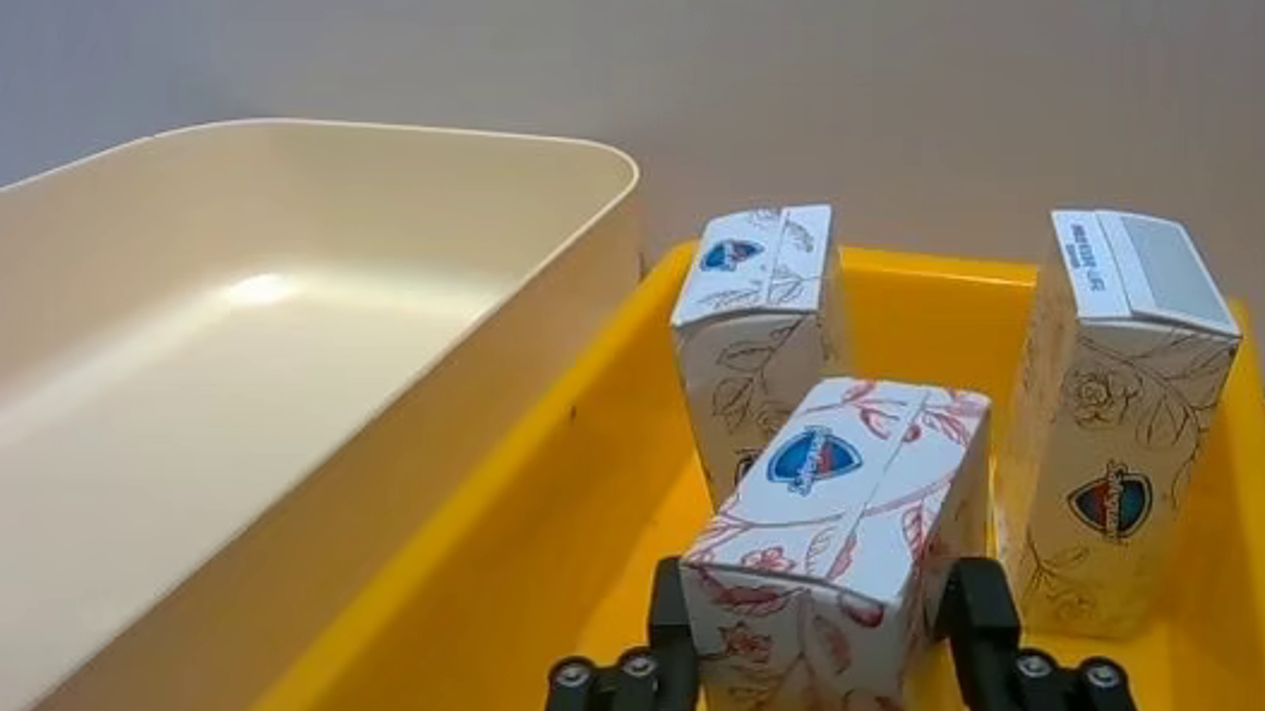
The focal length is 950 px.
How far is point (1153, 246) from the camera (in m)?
0.230
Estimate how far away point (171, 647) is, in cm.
18.0
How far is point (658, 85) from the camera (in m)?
0.370
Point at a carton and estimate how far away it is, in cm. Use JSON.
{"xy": [1134, 339], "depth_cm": 20.4}
